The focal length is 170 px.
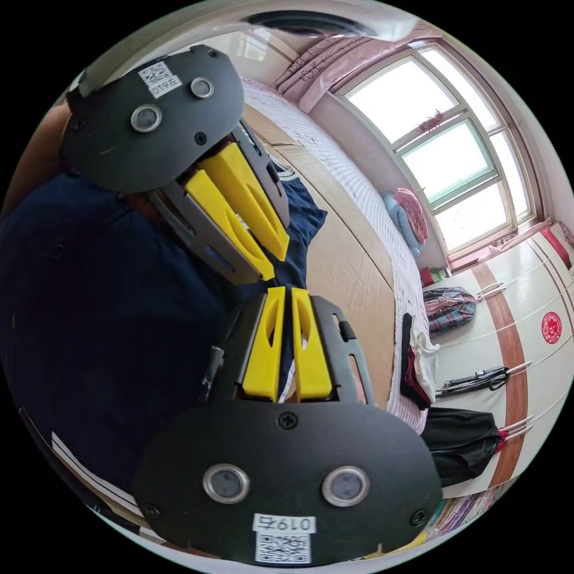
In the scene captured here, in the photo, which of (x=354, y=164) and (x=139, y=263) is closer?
(x=139, y=263)

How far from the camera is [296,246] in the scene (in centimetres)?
32.2

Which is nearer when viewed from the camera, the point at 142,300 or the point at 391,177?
the point at 142,300

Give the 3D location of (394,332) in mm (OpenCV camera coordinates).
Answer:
(413, 162, 569)

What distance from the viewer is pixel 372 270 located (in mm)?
618

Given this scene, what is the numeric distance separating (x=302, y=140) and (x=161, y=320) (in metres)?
1.24

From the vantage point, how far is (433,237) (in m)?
2.12

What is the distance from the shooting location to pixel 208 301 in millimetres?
201

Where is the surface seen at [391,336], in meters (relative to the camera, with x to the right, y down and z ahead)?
(0.384, 0.170, 0.543)

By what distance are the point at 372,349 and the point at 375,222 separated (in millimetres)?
1006

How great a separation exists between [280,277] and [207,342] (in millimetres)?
154

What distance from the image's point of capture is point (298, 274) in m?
0.30

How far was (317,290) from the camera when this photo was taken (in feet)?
1.18

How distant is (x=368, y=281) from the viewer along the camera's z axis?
0.55 metres

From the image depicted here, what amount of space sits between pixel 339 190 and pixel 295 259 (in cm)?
65.8

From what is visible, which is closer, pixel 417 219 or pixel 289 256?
pixel 289 256

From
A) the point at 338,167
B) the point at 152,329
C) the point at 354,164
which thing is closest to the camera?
the point at 152,329

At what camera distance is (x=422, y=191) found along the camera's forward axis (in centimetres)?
181.8

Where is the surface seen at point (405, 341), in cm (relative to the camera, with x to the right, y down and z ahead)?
(52.4, 22.4, 63.1)

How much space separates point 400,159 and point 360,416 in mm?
3000

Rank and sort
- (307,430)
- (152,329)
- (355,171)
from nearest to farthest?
(307,430), (152,329), (355,171)

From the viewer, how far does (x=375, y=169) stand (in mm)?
1853

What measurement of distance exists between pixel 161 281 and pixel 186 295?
37 millimetres
